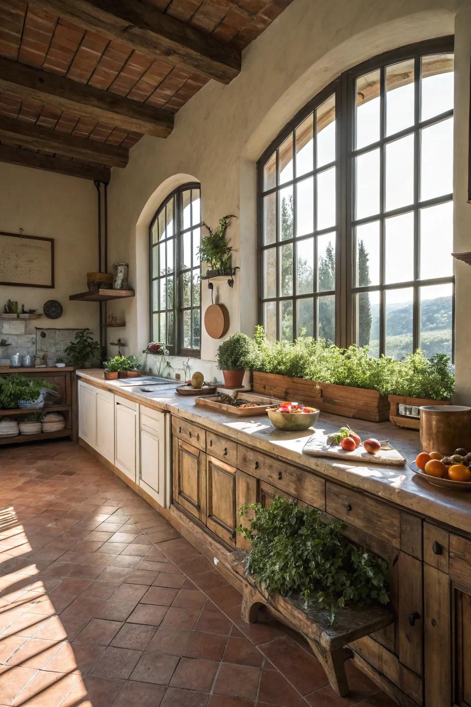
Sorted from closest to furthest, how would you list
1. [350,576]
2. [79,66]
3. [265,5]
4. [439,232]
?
[350,576] < [439,232] < [265,5] < [79,66]

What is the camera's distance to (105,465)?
499cm

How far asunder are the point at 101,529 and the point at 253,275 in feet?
7.85

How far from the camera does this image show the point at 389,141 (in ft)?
9.08

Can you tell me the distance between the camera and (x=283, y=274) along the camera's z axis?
3688mm

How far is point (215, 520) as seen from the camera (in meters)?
2.79

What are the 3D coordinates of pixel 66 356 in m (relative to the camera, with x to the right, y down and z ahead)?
(-2.48, 0.04, 6.55)

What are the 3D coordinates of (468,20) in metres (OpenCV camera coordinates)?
(1.10, -1.58, 2.11)

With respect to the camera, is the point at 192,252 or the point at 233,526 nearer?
the point at 233,526

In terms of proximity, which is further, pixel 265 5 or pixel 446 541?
pixel 265 5

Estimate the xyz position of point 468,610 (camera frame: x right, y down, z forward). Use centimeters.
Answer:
(72, 79, 137)

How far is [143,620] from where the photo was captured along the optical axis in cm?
228

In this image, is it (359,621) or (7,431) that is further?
(7,431)

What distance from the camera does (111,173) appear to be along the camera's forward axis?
6699 mm

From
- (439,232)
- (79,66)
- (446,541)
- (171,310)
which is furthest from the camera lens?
(171,310)

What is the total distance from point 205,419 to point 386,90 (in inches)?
93.0

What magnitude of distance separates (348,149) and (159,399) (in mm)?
2282

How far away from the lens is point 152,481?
12.0 ft

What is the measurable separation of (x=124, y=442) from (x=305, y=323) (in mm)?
2101

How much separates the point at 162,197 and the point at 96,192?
1.86 metres

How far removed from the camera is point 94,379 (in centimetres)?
513

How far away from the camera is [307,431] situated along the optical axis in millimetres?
2379

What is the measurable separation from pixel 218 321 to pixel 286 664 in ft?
8.91
